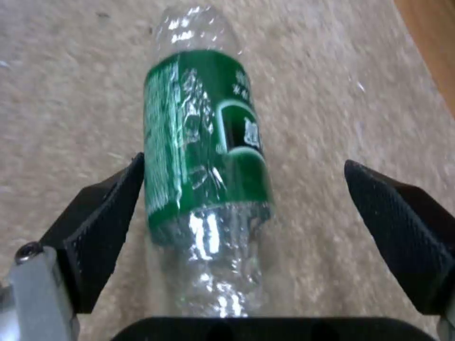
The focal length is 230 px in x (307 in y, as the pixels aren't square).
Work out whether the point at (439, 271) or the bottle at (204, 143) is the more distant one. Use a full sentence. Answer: Given the point at (439, 271) and the bottle at (204, 143), the farther one from the lens is the bottle at (204, 143).
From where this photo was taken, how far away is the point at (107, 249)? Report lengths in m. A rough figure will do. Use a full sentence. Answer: The camera is separated from the point at (107, 249) by 0.09m.
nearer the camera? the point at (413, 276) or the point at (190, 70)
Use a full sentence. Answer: For the point at (413, 276) versus the point at (190, 70), closer to the camera is the point at (413, 276).
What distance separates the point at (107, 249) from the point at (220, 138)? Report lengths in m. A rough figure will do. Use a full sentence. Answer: distance from the point at (107, 249) to the point at (220, 138) is roughly 0.06m
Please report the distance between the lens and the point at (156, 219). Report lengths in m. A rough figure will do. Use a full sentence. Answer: Relative to the camera, the point at (156, 219) sits at a depth of 0.10m.
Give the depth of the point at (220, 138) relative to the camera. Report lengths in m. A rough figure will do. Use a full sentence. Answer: Seen from the camera, the point at (220, 138) lies at a depth of 0.10m.
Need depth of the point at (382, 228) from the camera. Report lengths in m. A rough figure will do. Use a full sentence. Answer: The range from the camera to the point at (382, 228) is 0.10m.
